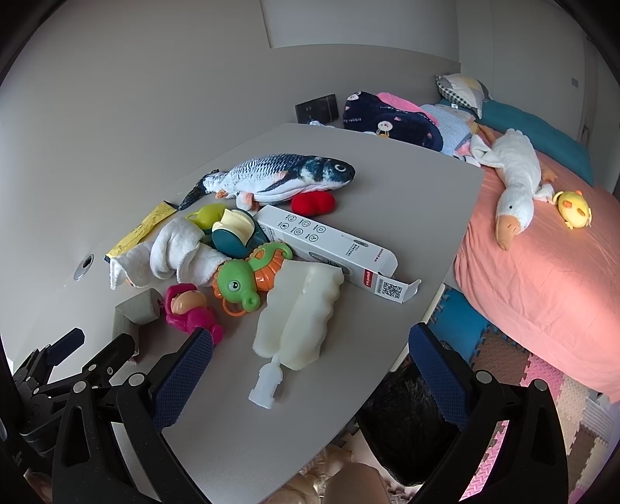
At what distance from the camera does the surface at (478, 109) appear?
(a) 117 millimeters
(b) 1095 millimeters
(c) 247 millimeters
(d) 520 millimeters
b
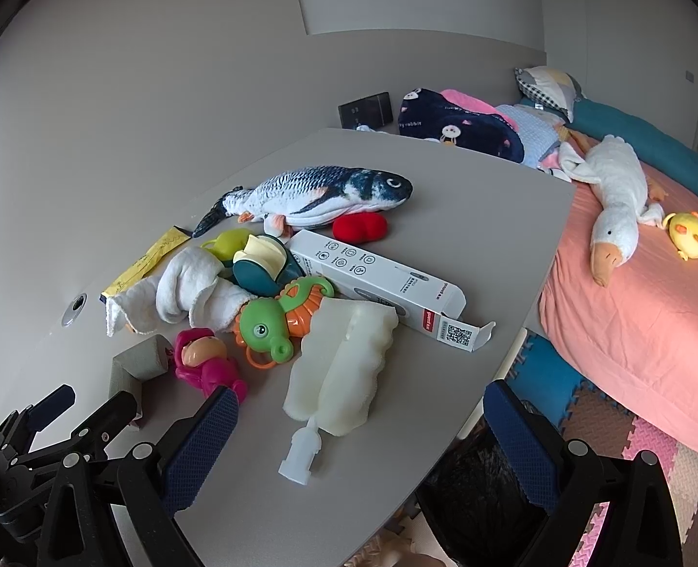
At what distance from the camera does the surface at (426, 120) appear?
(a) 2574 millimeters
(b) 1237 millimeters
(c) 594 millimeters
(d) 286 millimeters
c
